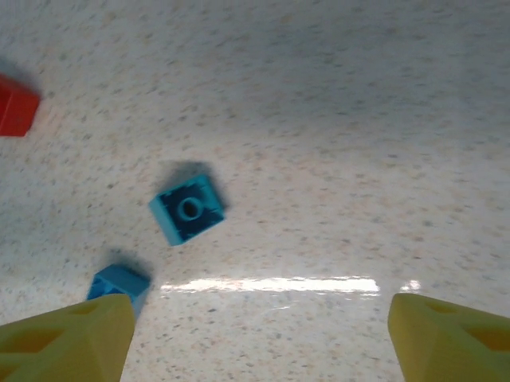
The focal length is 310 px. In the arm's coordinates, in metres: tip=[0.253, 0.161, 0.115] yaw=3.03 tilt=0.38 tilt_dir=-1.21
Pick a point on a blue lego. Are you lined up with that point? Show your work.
Blue lego: pixel (186, 210)
Spot straight below the gripper: (290, 229)
Offset right in the image ≈ -0.060 m
Offset up in the image ≈ 0.014 m
Image right, in the arm's axes = (cos(yaw), sin(yaw)) = (cos(3.03), sin(3.03)) = (-0.994, 0.111)
Image up, in the arm's axes = (-sin(yaw), cos(yaw)) = (-0.111, -0.994)
Move = offset right × image right + offset up × image up = -0.060 × (-0.994, 0.111) + 0.014 × (-0.111, -0.994) = (0.058, -0.021) m
New position = tip + move = (0.253, 0.161) + (0.058, -0.021) = (0.311, 0.140) m
Distance to move = √(0.058² + (-0.021)²) = 0.062 m
Lined up (within 0.02 m)? 0.062 ≥ 0.02, so no
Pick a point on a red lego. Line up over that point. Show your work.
Red lego: pixel (20, 101)
Spot straight below the gripper: (290, 229)
Offset right in the image ≈ -0.171 m
Offset up in the image ≈ 0.083 m
Image right, in the arm's axes = (cos(yaw), sin(yaw)) = (cos(3.03), sin(3.03)) = (-0.994, 0.111)
Image up, in the arm's axes = (-sin(yaw), cos(yaw)) = (-0.111, -0.994)
Move = offset right × image right + offset up × image up = -0.171 × (-0.994, 0.111) + 0.083 × (-0.111, -0.994) = (0.161, -0.101) m
New position = tip + move = (0.253, 0.161) + (0.161, -0.101) = (0.414, 0.060) m
Distance to move = √(0.161² + (-0.101)²) = 0.190 m
Lined up to begin with (within 0.02 m)? 0.190 ≥ 0.02, so no
